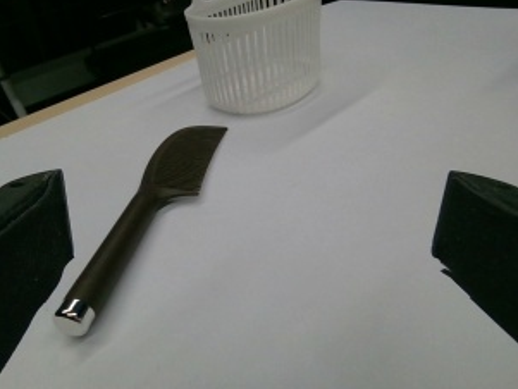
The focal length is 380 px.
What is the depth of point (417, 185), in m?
0.245
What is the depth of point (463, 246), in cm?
8.1
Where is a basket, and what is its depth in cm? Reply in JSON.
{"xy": [253, 24], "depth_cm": 30.0}
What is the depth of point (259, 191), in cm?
26.2
